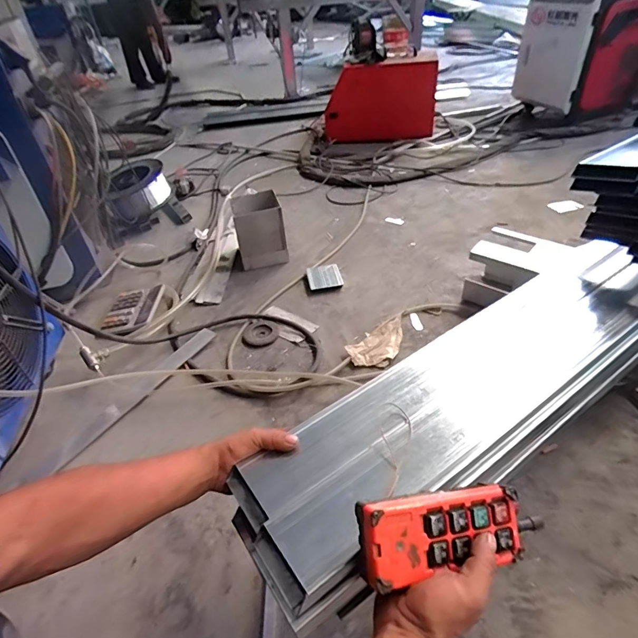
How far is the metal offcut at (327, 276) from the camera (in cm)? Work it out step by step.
Opposite edges: (306, 281), (341, 275)
Physical span ≈ 10.9 cm
Span in pixels = √((341 − 306)² + (281 − 275)²) = 36 px
Focal length ≈ 410 px
Depth = focal length × physical span ÷ span in pixels = 410 × 10.9 ÷ 36 = 124.1 cm
